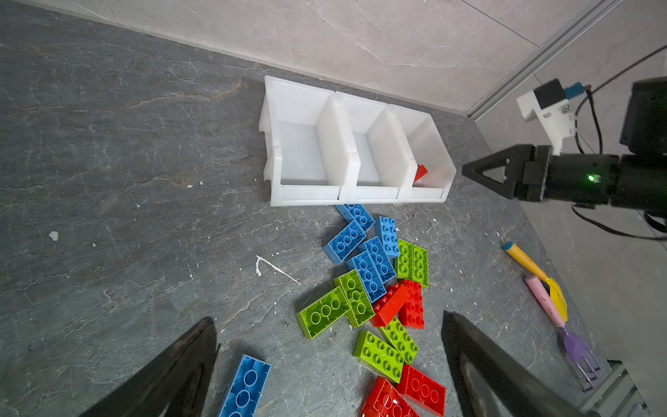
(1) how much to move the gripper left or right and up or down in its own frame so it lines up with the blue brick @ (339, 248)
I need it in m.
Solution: You'd move 0.013 m right and 0.133 m down.
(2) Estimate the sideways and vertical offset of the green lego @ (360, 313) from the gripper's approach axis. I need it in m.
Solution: Shift 0.039 m right and 0.185 m down.
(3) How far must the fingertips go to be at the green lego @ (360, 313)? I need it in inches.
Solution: approx 9.6 in
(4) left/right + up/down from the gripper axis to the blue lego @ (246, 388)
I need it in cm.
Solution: Move 8.6 cm left and 18.0 cm down.
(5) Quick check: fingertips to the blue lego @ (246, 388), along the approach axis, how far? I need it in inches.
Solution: That'd be 2.8 in.
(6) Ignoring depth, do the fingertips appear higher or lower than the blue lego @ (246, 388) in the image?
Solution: The fingertips are higher in the image.
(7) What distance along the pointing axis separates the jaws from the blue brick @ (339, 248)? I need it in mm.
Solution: The blue brick @ (339, 248) is 222 mm ahead.
